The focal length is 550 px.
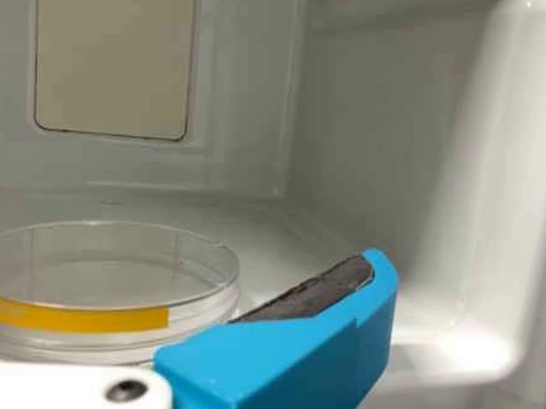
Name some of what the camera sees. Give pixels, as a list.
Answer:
- dish (89, 262)

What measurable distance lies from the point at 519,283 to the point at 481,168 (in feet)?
0.14

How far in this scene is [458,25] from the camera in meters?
0.21

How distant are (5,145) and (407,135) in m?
0.27

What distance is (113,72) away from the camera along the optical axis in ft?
1.23

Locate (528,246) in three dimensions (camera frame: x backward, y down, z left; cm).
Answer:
(-17.0, 1.3, -8.0)

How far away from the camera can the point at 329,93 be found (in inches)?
12.99

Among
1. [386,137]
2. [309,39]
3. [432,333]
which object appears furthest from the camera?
[309,39]

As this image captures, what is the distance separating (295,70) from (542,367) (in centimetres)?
26.9

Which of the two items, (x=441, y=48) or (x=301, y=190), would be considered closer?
(x=441, y=48)

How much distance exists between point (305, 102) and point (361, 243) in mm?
130

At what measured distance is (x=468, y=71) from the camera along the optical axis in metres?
0.20

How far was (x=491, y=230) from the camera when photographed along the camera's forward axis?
0.18 meters

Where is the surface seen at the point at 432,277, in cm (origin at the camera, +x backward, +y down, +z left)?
(-21.5, 2.9, -6.3)

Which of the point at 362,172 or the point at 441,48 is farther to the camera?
the point at 362,172

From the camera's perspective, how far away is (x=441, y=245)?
0.21 m

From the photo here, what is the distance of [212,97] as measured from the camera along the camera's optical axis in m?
0.40

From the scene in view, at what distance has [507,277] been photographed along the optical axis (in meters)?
0.18
